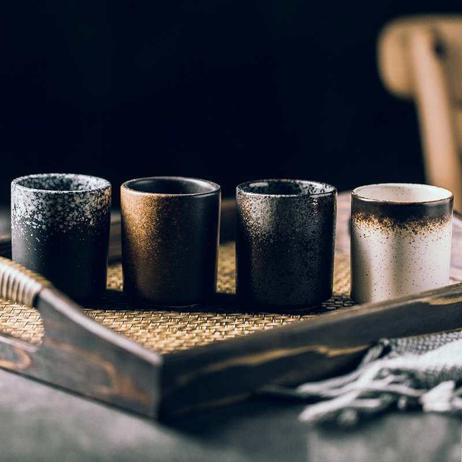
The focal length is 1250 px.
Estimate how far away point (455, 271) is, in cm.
101.9
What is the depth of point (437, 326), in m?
0.872
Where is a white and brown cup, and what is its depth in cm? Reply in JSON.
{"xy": [399, 239], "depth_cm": 89.8}
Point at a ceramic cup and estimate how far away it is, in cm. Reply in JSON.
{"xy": [284, 243], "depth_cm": 89.0}
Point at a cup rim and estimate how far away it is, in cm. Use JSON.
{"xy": [402, 202], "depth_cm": 89.8}
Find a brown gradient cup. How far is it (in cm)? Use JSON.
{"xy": [170, 239], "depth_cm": 88.8}
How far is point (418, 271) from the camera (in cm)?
90.4
